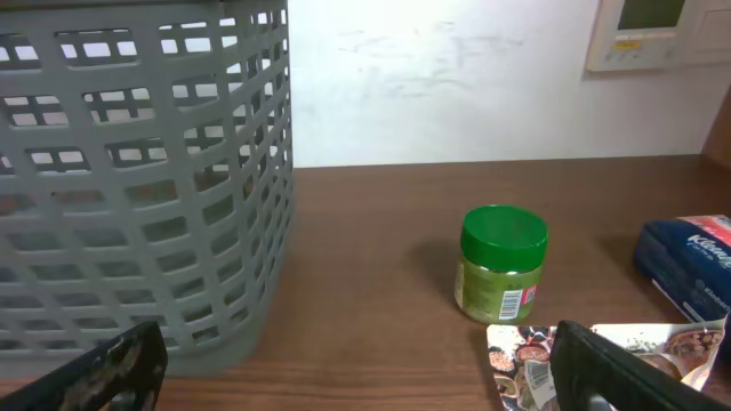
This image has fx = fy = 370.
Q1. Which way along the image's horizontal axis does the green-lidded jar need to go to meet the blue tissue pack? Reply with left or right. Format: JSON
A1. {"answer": "right"}

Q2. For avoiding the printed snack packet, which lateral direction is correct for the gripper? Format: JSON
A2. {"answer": "left"}

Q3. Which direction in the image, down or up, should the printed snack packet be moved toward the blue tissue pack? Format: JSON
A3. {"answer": "up"}

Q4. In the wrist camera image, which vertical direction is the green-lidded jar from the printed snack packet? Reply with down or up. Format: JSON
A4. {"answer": "up"}

